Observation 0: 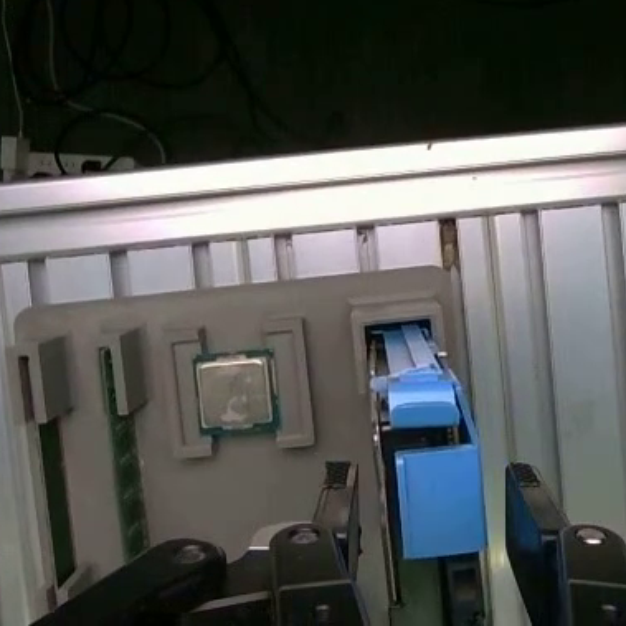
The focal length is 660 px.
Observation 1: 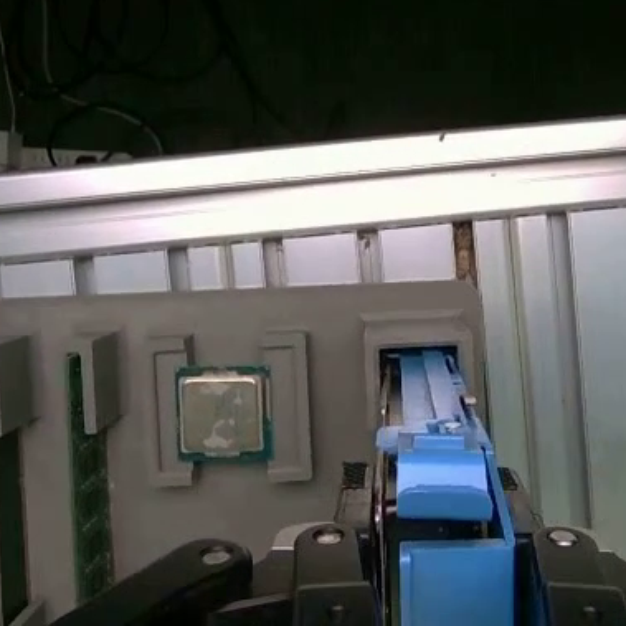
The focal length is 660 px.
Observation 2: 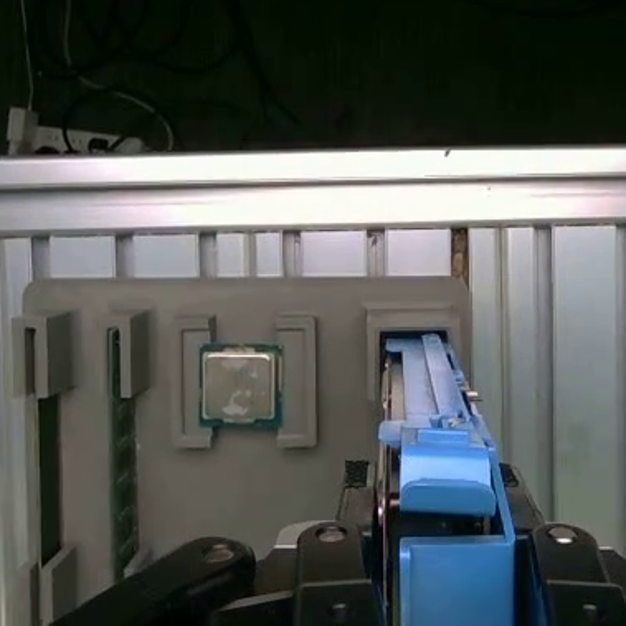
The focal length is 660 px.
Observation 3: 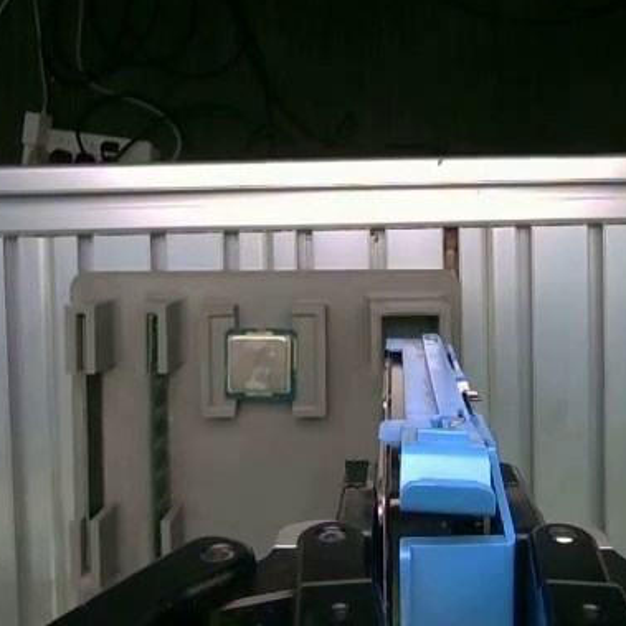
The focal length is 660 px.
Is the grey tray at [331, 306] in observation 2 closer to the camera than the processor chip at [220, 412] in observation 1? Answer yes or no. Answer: No
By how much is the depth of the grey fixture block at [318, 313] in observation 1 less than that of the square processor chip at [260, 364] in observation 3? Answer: 2.7 inches
